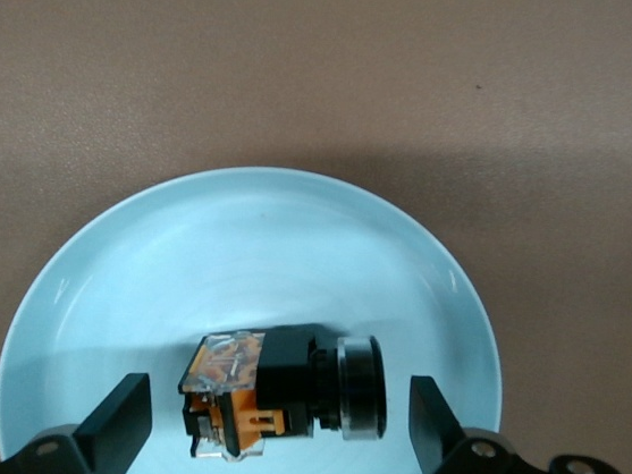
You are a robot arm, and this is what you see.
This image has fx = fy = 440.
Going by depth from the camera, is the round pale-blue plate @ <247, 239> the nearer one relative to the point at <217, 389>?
no
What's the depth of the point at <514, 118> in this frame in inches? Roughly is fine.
7
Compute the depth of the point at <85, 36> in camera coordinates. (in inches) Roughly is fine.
6
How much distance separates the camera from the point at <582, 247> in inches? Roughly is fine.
7
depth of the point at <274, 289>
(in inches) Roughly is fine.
7
